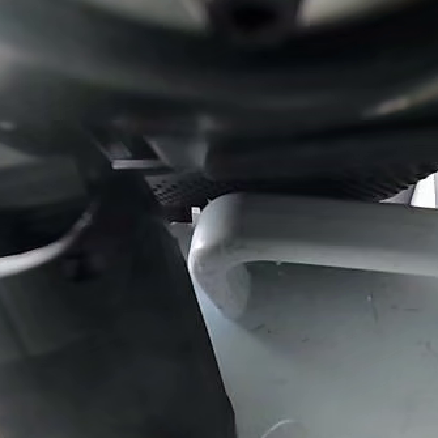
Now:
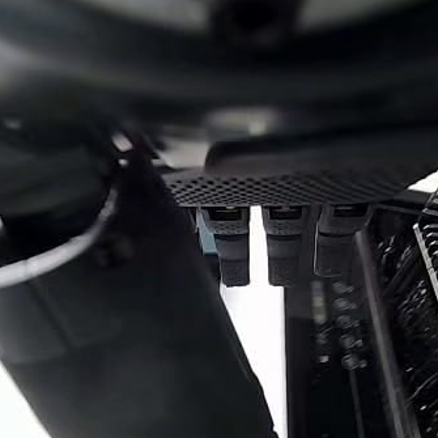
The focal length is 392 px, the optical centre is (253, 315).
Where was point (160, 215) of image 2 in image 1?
on the gripper
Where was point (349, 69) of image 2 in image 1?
on the gripper
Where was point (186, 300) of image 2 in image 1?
on the gripper
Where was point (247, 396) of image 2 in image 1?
on the gripper
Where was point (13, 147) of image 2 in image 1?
on the gripper
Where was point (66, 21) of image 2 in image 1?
on the gripper
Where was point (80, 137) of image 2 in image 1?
on the gripper
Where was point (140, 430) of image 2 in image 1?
on the gripper
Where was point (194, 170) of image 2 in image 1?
on the gripper
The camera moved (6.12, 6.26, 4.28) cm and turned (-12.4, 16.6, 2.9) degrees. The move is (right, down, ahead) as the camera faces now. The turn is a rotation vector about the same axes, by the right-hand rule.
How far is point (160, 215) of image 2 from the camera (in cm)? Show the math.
In image 1: it moves with the camera, so can't triangulate
Depth: about 5.7 cm
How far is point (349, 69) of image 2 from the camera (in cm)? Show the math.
In image 1: it moves with the camera, so can't triangulate
Depth: about 4.3 cm
